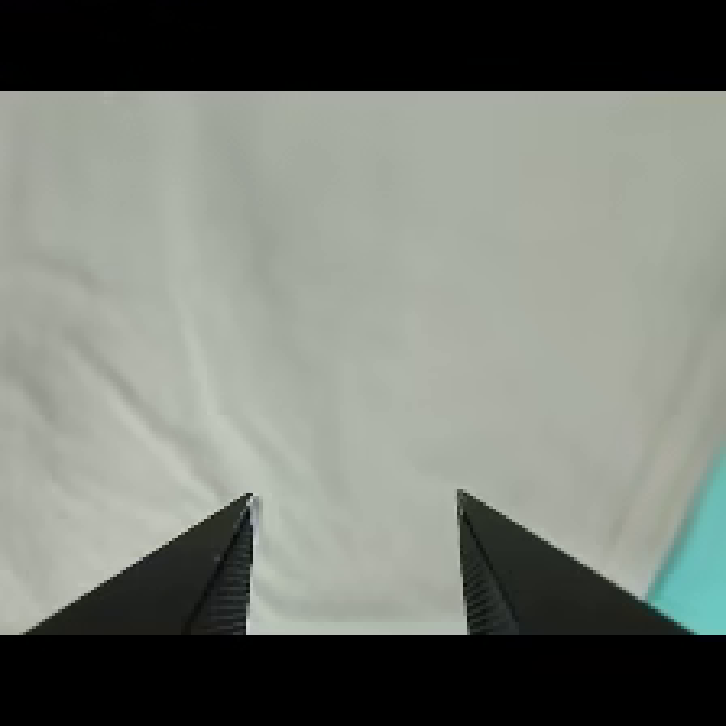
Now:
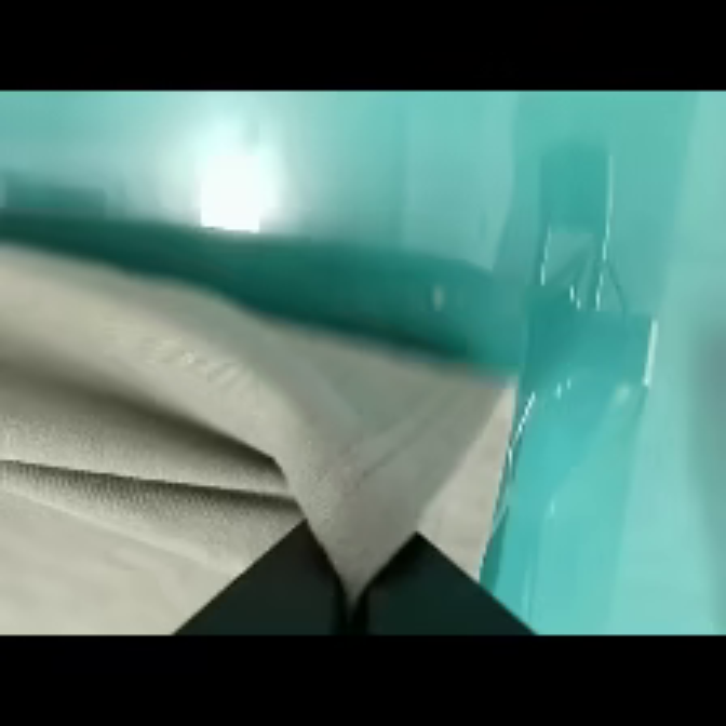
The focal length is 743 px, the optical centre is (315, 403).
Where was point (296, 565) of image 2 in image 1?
on the gripper
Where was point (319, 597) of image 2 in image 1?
on the gripper
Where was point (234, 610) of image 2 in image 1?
on the gripper
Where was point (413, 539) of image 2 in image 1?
on the gripper
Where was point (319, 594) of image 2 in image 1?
on the gripper
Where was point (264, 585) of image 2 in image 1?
on the gripper
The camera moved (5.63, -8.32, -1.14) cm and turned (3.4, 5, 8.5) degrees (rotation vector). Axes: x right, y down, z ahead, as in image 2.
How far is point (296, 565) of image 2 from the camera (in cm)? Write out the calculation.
In image 1: it moves with the camera, so can't triangulate
Depth by eye ~ 12.6 cm
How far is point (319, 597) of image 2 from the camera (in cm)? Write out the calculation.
In image 1: it moves with the camera, so can't triangulate
Depth by eye ~ 11.5 cm
